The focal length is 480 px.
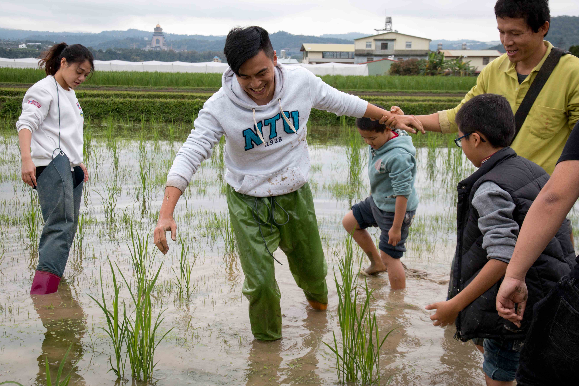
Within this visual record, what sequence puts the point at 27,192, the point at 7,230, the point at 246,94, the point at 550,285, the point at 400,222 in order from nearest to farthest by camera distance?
the point at 550,285 → the point at 246,94 → the point at 400,222 → the point at 7,230 → the point at 27,192

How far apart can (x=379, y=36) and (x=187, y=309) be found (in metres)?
66.0

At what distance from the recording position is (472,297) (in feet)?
5.69

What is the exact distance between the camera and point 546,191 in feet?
4.43

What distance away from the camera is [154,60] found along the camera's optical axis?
75845 mm

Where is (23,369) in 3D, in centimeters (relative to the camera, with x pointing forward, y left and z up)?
(225, 124, -82)

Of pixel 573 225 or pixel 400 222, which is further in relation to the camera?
pixel 573 225

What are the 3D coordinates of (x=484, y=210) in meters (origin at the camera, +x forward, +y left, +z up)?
(1.69, -0.68, -0.06)

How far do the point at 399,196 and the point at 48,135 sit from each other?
2.23m

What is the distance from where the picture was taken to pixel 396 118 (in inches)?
107

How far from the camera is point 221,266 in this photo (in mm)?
3795

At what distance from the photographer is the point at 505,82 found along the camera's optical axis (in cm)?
248

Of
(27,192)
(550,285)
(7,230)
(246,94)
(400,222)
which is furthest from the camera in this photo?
(27,192)

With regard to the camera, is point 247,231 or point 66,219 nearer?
point 247,231

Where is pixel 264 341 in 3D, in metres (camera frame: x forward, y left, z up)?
(2.63, 0.14, -0.81)

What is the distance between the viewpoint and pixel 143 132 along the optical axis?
8.20 meters

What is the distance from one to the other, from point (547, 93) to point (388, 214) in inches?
45.9

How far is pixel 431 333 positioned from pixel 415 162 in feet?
3.27

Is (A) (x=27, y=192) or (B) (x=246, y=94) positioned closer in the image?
(B) (x=246, y=94)

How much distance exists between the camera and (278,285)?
3.29 metres

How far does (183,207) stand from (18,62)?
34787mm

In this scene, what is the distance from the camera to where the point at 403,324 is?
2908mm

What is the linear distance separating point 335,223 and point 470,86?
1523 centimetres
